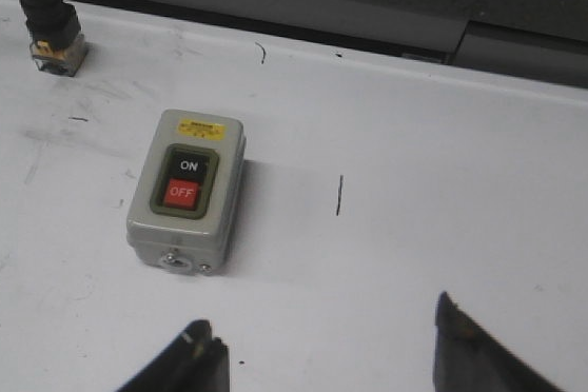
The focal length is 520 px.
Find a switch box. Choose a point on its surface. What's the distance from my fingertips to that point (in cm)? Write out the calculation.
Where the fingertips would meet: pixel (331, 354), depth: about 11.7 cm
Switch box: pixel (179, 218), depth: about 30.7 cm
Forward = object depth - fingertip depth = 30.7 - 11.7 = 19.0 cm
Right of the fingertips: about -8.5 cm
Down from the fingertips: about -2.8 cm
Straight-line distance = sqrt(forward^2 + right^2 + down^2) = sqrt(19.0^2 + (-8.5)^2 + (-2.8)^2) = 21.0 cm
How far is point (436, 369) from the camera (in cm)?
11.3
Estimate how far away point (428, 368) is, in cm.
33.1
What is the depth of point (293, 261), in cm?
35.8
